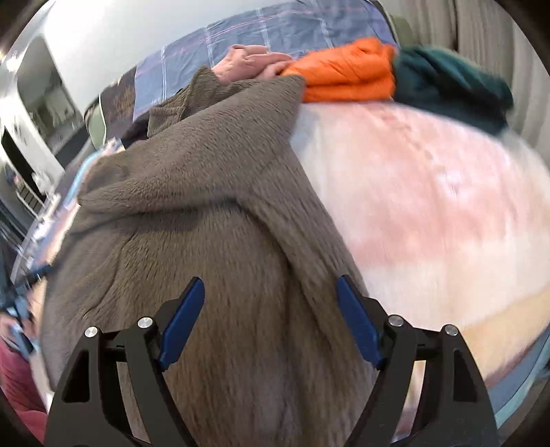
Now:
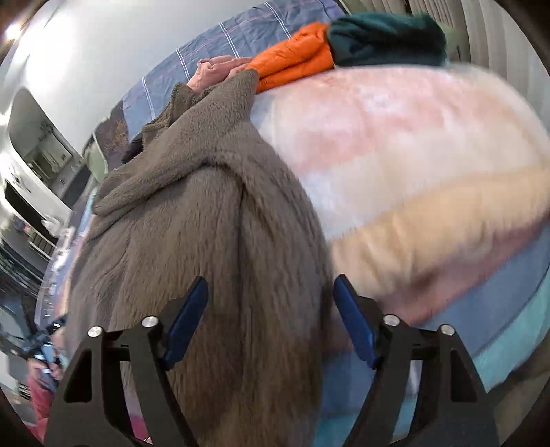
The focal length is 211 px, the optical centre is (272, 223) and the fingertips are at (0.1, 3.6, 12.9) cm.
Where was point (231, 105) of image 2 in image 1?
[272, 121]
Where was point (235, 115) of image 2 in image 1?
[278, 139]
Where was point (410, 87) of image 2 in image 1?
[480, 168]
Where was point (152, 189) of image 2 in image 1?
[153, 209]
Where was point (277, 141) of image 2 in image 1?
[328, 196]
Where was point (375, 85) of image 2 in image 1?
[446, 152]
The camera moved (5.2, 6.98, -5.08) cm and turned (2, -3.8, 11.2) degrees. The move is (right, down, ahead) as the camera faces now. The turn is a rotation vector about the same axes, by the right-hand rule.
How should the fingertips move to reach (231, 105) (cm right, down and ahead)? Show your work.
In image 1: (272, 121)
Lens distortion: too large to triangulate
Estimated depth ≈ 26.7 cm
Right of the camera ≈ -6.0 cm
Down from the camera ≈ -17.1 cm
Offset = (right, down, depth) - fingertips = (-6.0, -17.1, 26.7) - (0.1, 3.6, 12.9) = (-6.1, -20.7, 13.8) cm
If I closed now, would that point be between the fingertips? no
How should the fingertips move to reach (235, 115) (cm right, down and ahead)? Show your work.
In image 1: (278, 139)
Lens distortion: too large to triangulate
Estimated depth ≈ 25.9 cm
Right of the camera ≈ -5.0 cm
Down from the camera ≈ -14.8 cm
Offset = (right, down, depth) - fingertips = (-5.0, -14.8, 25.9) - (0.1, 3.6, 12.9) = (-5.1, -18.4, 13.0) cm
If I closed now, would that point be between the fingertips? no
